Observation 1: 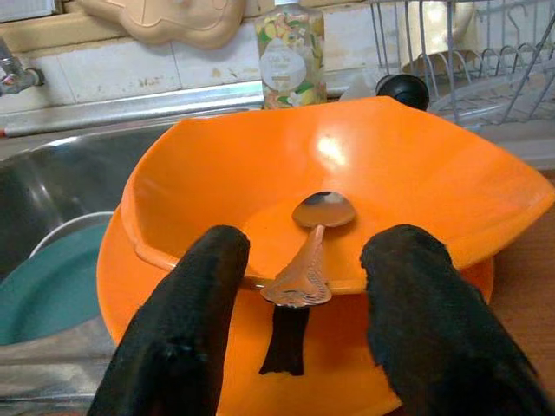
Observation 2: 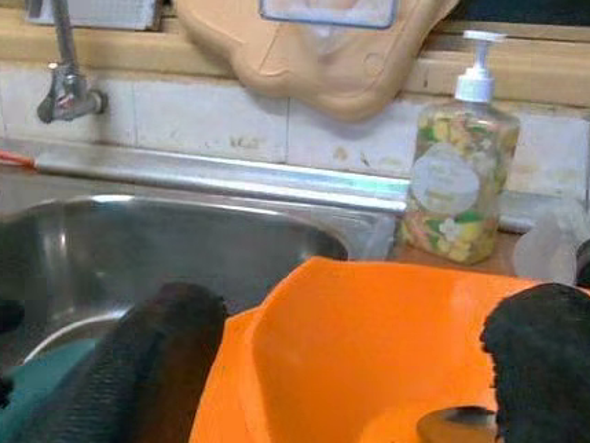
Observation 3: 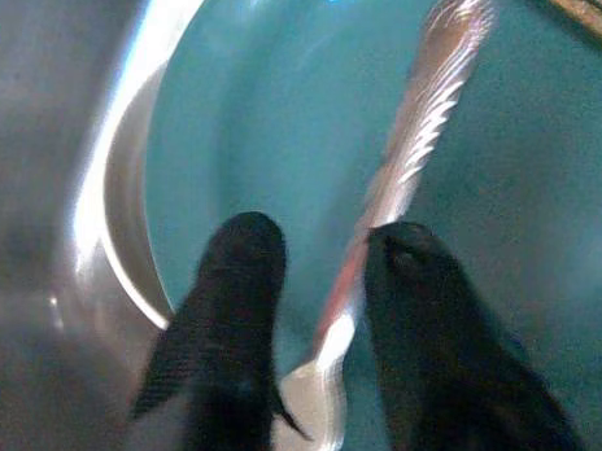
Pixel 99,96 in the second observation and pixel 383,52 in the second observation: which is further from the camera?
Pixel 99,96 in the second observation
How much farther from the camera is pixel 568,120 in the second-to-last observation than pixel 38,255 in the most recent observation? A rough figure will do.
22 cm
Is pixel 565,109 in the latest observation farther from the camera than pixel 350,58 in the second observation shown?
No
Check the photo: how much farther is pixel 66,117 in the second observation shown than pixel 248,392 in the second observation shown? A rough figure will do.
42 cm
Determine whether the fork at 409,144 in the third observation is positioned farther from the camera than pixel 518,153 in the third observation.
No
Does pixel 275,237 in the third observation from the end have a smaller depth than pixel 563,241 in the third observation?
No
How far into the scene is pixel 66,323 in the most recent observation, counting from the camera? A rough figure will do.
31 cm
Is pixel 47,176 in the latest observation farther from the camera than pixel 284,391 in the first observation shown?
Yes
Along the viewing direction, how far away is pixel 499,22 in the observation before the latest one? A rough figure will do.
58 cm
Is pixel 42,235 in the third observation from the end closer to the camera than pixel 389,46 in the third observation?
No
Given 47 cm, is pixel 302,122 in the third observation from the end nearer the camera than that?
Yes
